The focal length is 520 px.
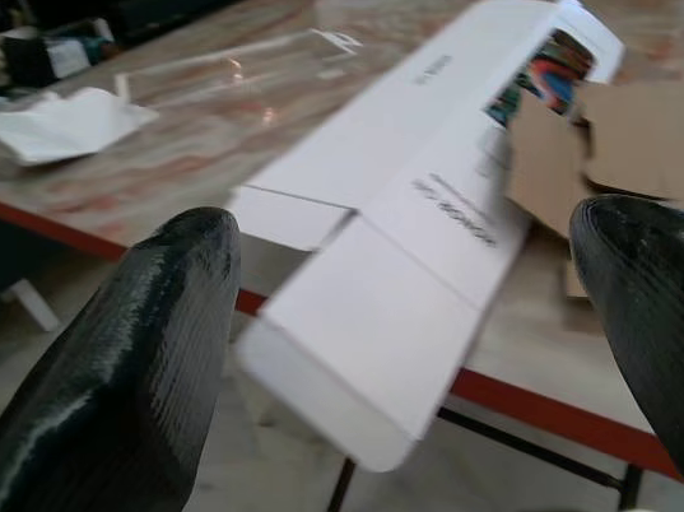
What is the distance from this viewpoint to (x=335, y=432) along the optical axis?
147 millimetres

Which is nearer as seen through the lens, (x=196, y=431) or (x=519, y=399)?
(x=196, y=431)

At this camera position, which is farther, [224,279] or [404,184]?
[404,184]

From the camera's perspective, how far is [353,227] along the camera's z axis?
186 millimetres

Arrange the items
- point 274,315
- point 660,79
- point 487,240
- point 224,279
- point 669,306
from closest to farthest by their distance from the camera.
point 669,306
point 224,279
point 274,315
point 487,240
point 660,79

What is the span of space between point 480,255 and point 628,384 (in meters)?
0.118

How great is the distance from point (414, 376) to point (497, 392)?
30 mm

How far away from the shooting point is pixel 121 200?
357 mm

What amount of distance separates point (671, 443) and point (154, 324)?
0.233 ft

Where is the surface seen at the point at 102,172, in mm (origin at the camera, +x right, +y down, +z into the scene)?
(-185, -64, 410)

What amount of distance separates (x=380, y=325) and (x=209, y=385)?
93 mm

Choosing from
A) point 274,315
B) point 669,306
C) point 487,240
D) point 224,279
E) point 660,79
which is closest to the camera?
point 669,306

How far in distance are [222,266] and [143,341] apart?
2.8 centimetres

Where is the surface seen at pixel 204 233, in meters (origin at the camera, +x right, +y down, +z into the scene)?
(-0.021, -0.003, 0.082)

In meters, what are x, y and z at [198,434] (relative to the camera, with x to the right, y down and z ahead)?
(-0.020, 0.025, 0.073)

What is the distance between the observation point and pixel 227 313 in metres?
0.089

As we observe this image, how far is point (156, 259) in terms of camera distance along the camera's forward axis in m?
0.070

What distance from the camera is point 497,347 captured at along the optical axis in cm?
17.3

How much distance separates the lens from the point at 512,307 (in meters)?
0.187

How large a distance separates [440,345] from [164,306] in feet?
0.393

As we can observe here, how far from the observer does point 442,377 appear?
161 mm

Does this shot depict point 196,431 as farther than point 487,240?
No

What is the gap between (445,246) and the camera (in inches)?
7.58
